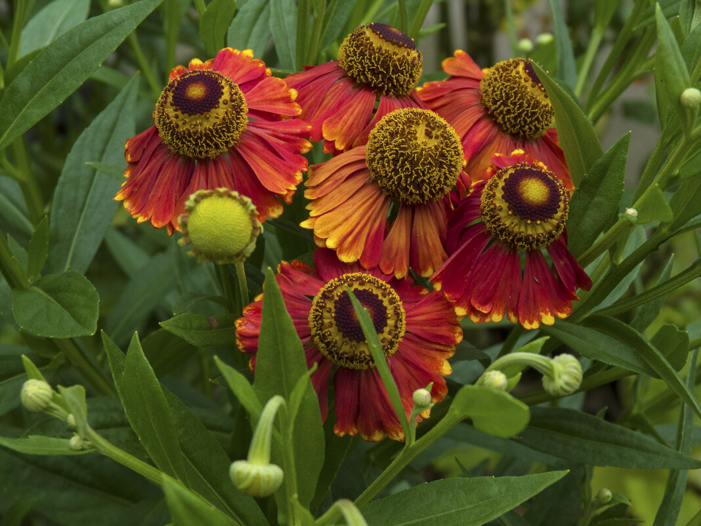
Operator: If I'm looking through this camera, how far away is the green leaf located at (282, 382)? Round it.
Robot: 23cm.
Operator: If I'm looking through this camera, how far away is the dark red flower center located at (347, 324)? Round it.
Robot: 25cm.
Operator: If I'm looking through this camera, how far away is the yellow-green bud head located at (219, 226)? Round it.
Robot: 22cm.
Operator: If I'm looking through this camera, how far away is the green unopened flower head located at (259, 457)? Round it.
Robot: 20cm.
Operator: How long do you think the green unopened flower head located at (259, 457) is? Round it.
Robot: 2cm.
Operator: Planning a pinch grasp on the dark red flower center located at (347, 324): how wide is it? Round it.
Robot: 2cm.
